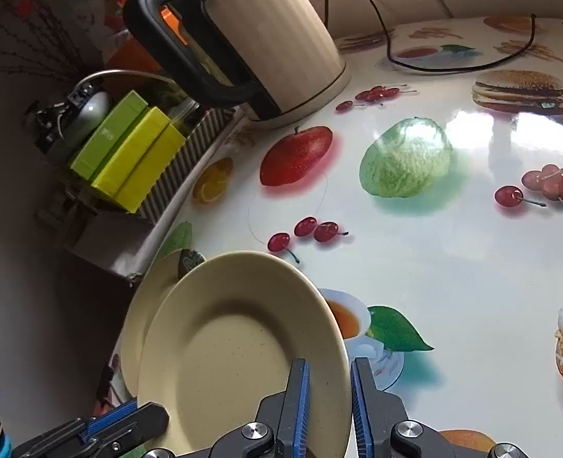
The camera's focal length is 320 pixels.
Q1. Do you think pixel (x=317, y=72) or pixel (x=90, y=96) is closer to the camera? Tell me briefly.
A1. Pixel (x=317, y=72), I think.

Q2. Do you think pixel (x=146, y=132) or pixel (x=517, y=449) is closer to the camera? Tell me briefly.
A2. Pixel (x=517, y=449), I think.

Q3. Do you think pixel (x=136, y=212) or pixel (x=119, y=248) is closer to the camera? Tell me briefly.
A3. Pixel (x=136, y=212), I think.

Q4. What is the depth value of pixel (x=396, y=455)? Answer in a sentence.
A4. I'd say 2.4 inches.

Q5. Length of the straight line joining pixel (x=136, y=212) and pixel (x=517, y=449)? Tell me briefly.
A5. 17.7 inches

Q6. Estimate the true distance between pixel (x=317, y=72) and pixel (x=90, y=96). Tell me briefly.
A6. About 14.2 inches.

